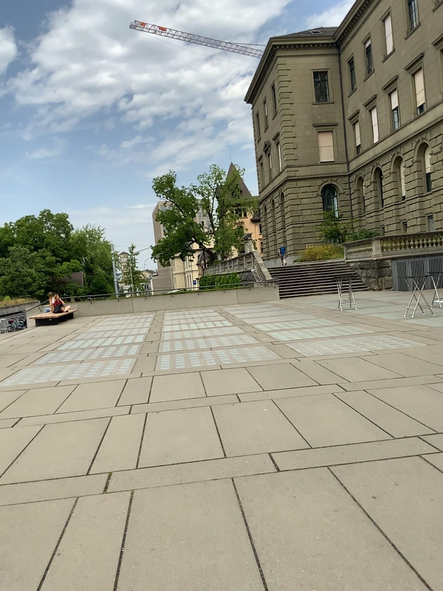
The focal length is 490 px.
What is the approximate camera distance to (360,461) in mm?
3799

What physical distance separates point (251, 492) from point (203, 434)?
4.51 ft

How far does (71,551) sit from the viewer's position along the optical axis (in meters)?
2.84

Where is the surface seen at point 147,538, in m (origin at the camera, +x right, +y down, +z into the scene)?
(-0.45, 1.45, 2.93)

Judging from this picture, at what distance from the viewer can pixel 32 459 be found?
172 inches

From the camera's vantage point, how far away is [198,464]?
401 centimetres

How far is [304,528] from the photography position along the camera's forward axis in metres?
2.90

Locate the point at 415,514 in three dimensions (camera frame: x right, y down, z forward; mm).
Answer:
(1163, 1331, 2963)

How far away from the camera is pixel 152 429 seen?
500cm

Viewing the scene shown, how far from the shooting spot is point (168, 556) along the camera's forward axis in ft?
8.95

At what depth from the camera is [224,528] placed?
2.97 metres

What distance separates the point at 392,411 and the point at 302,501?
6.45 ft

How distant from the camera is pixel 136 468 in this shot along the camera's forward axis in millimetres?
3998

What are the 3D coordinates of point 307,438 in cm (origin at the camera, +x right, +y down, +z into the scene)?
(75, 129, 437)
